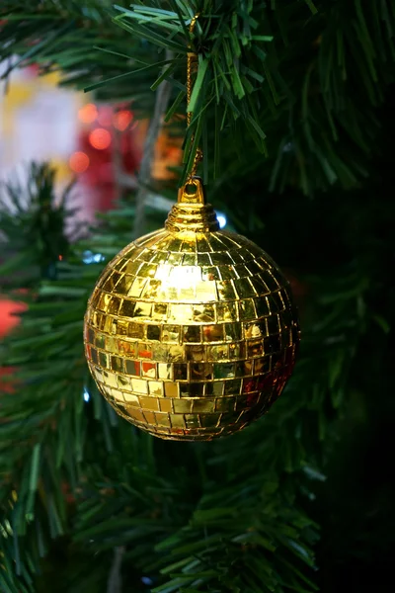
Q: Confirm or deny: the gold ornament ball at (191, 327) is wider than 40 mm.
A: Yes.
Q: longest dimension the gold hanging string
Answer in millimeters. A rough figure will do.
A: 44 mm.
Q: What's the minimum gripper opening that fits around the ornament metal cap at (192, 211)? Answer in millimeters. A rough figure will do.
A: 16 mm.
Q: From the gold hanging string at (189, 94), how far is the gold ornament ball at (191, 327)? Answer in millimeters. A rough figure will do.
A: 65 mm.
